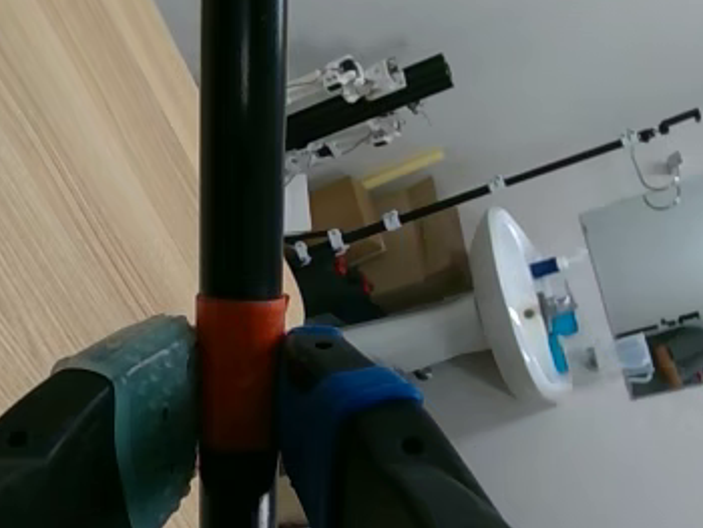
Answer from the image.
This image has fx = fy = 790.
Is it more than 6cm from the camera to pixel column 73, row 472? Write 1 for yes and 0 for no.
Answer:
1
